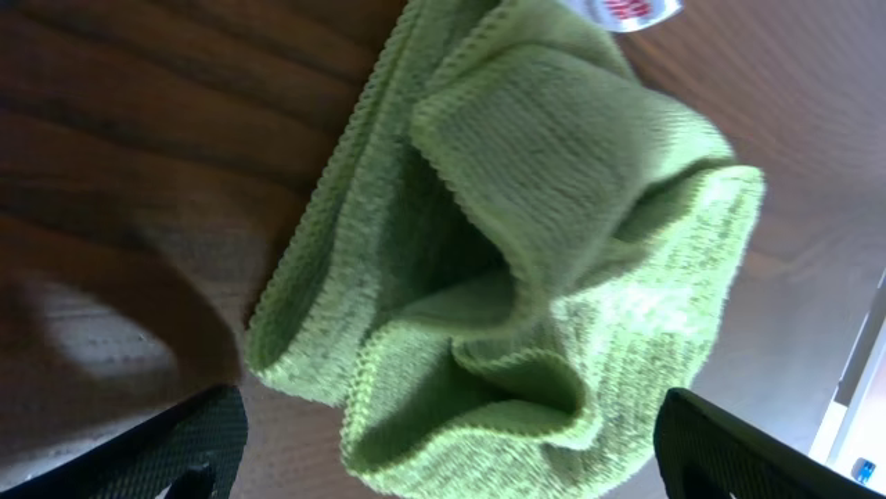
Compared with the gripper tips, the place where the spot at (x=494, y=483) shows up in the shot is lower.
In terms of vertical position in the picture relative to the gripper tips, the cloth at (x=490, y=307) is further up.
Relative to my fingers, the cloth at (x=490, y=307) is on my right.
